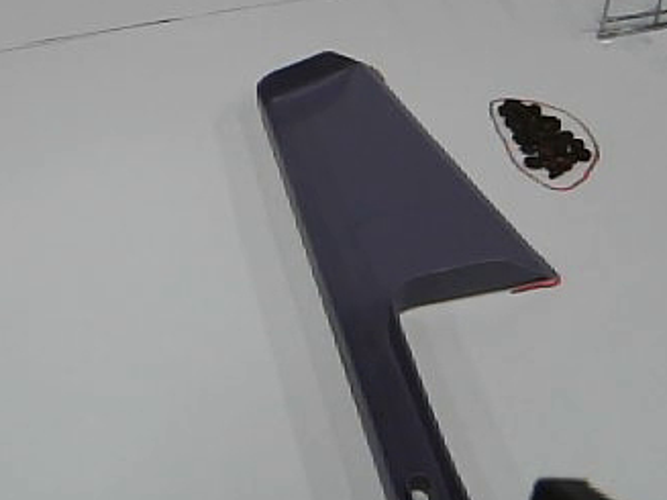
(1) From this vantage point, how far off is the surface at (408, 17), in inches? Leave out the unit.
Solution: 25.8
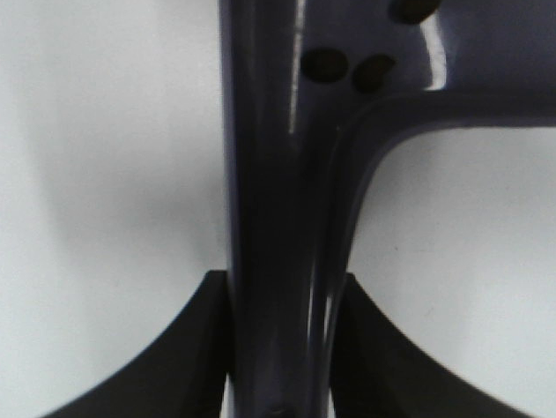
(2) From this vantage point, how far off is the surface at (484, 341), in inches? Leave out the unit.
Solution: 6.0
